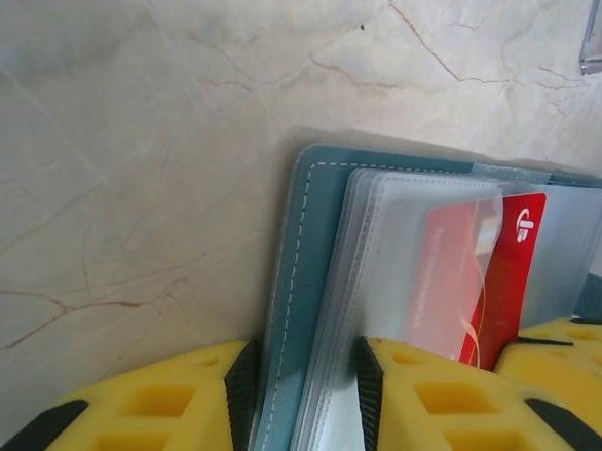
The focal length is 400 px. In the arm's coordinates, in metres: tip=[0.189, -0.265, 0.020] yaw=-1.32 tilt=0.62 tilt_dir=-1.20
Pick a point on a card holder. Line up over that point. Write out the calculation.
Card holder: pixel (286, 267)
Going straight down, the gripper lands at: (300, 353)
Error right in the picture ≈ -0.002 m
Error up in the picture ≈ 0.023 m
Picture right, in the arm's axes = (cos(yaw), sin(yaw)) = (cos(-1.32), sin(-1.32)) = (0.248, -0.969)
Picture up, in the arm's axes = (-sin(yaw), cos(yaw)) = (0.969, 0.248)
Move = error right × picture right + error up × picture up = -0.002 × (0.248, -0.969) + 0.023 × (0.969, 0.248) = (0.022, 0.008) m
New position = tip + move = (0.189, -0.265) + (0.022, 0.008) = (0.211, -0.257) m
Distance to move = √(0.022² + 0.008²) = 0.023 m
Already lined up (within 0.02 m)? 0.023 ≥ 0.02, so no
